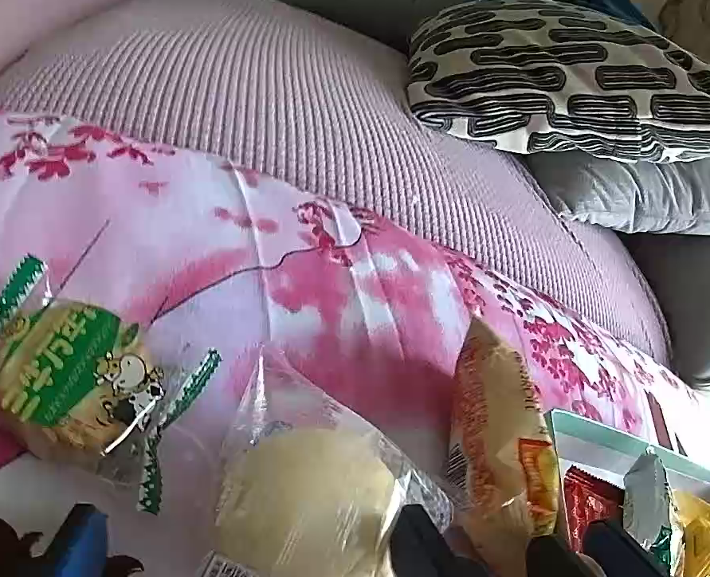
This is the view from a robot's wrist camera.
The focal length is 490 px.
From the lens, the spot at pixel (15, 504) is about 9.5 cm away.
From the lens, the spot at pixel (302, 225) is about 24.1 cm away.
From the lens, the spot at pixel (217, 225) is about 20.8 cm away.
